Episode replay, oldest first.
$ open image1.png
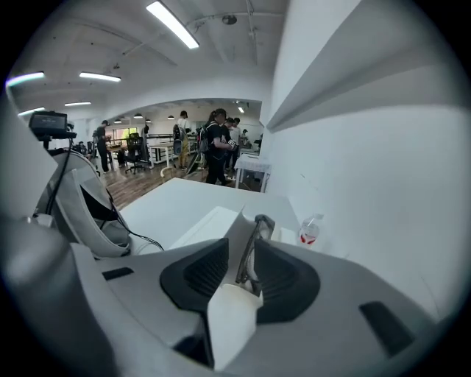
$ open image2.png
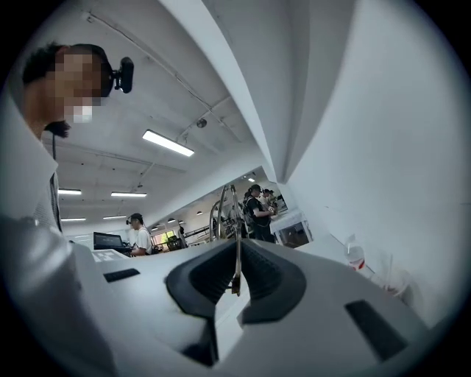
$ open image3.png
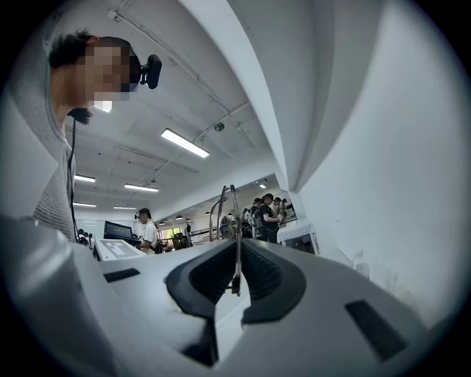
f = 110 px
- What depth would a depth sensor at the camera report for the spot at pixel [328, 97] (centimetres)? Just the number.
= 20.9
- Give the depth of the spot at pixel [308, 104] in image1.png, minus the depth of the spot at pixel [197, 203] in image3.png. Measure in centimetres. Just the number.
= -296.7
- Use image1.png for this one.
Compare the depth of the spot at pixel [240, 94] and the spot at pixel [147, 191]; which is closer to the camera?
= spot at pixel [147, 191]
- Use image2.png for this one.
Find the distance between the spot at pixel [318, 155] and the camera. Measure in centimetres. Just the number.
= 42.7
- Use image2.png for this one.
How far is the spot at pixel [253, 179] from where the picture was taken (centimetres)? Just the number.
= 456.0
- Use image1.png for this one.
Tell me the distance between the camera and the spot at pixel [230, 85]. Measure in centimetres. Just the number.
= 222.3
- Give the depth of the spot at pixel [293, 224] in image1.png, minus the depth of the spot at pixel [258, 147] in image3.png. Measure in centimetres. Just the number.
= -282.6
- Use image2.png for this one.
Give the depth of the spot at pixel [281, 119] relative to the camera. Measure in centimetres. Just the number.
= 44.7
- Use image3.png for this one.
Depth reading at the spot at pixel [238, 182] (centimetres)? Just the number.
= 336.8
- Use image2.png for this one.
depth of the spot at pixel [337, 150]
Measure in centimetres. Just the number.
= 27.3
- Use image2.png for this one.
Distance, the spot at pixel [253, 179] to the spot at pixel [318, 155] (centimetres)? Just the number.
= 413.8
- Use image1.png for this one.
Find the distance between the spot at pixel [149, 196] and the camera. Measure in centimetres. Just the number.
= 63.7
